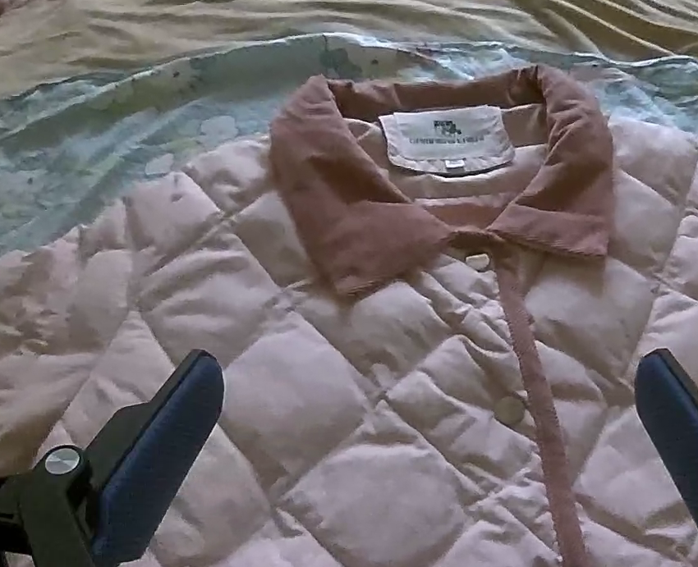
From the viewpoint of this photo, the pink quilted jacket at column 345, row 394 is 251 millimeters away.
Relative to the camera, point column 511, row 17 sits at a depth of 457 millimeters.
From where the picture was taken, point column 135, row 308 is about 284 millimeters away.
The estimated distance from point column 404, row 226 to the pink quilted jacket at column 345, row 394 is 106 millimeters.
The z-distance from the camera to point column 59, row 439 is 239 millimeters.
